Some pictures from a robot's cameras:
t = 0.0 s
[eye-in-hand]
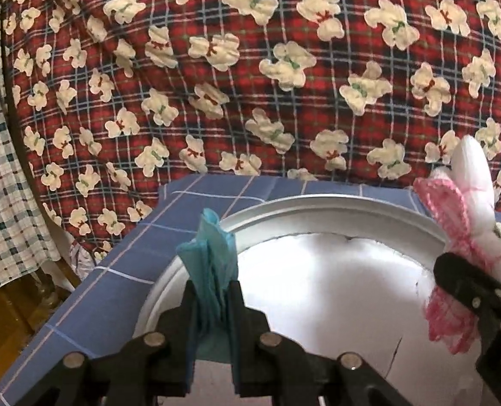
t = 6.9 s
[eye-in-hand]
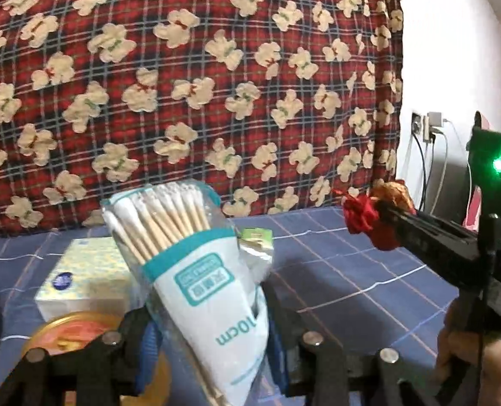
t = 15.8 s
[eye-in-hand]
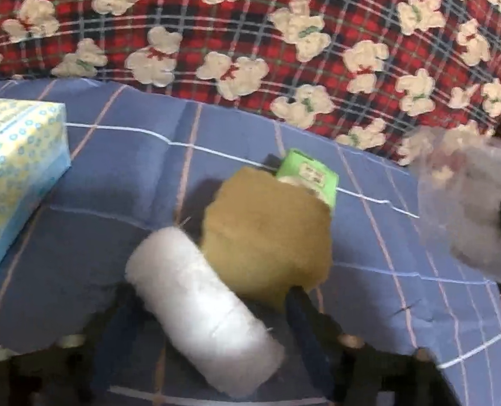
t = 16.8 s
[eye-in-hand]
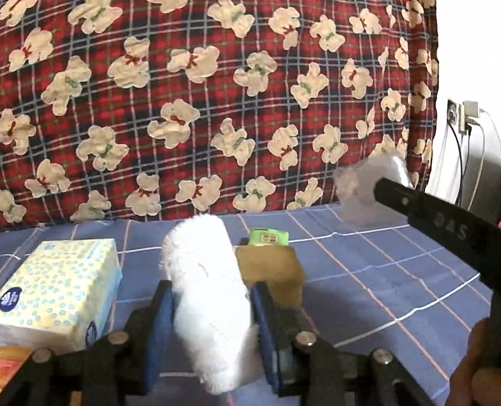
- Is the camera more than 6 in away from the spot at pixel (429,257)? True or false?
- true
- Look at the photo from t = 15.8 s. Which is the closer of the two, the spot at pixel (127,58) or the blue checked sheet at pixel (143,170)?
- the blue checked sheet at pixel (143,170)
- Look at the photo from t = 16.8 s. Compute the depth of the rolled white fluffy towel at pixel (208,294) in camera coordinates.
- 3.9 in
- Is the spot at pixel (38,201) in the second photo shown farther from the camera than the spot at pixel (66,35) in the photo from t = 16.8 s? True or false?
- true
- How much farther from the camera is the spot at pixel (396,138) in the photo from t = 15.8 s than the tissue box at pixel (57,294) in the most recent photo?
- 7.9 in
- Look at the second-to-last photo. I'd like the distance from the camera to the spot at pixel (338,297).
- 6.2 in
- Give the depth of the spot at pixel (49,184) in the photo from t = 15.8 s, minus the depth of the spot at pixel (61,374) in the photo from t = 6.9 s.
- 3.0 in
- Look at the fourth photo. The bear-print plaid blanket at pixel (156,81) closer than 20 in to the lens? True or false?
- true
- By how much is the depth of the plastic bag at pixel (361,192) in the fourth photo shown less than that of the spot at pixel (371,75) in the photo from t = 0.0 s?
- 4.0 in
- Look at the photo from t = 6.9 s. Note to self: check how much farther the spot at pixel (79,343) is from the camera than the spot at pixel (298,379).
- 2.7 in
